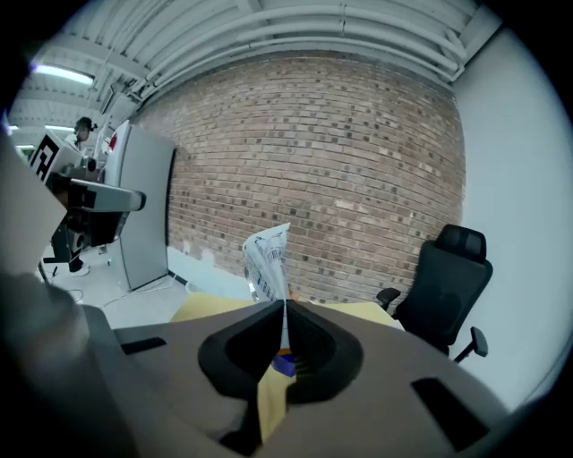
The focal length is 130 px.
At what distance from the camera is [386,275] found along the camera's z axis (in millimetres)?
810

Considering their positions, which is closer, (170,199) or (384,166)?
(384,166)

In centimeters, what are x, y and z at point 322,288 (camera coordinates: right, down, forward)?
(26.4, 39.9, 93.3)

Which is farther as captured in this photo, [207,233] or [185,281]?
[185,281]

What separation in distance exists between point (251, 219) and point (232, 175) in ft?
1.243

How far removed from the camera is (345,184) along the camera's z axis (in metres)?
0.790

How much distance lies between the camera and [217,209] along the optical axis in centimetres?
103.3

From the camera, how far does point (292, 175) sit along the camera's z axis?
2.810 ft

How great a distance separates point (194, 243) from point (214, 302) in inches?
43.04

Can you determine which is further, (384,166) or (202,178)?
(202,178)

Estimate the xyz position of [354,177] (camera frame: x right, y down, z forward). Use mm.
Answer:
(433, -359, 768)

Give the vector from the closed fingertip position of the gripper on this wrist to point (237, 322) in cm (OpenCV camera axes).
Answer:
(-2.2, -0.2, -3.9)

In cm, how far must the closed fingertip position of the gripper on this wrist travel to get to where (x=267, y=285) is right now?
2.1

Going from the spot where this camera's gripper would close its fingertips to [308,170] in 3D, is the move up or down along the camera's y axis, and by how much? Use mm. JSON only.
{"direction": "up", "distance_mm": 469}

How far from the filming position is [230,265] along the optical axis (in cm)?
108.8

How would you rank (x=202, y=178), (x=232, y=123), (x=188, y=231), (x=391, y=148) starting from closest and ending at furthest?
1. (x=391, y=148)
2. (x=232, y=123)
3. (x=202, y=178)
4. (x=188, y=231)

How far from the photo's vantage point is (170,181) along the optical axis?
112.8cm

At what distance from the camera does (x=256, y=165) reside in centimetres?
89.9

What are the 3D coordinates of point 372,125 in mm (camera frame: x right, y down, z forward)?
(573, -730, 673)

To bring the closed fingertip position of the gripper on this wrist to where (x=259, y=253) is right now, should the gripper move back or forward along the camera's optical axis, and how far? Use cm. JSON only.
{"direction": "forward", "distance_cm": 3.1}

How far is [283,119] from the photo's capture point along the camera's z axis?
798 mm

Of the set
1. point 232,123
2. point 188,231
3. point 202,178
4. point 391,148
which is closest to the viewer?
point 391,148

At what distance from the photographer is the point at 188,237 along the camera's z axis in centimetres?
116.5

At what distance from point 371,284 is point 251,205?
104.0 centimetres

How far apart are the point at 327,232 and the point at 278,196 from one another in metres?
0.404

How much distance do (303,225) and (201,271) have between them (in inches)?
42.11

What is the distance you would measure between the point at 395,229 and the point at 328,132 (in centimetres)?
78.1
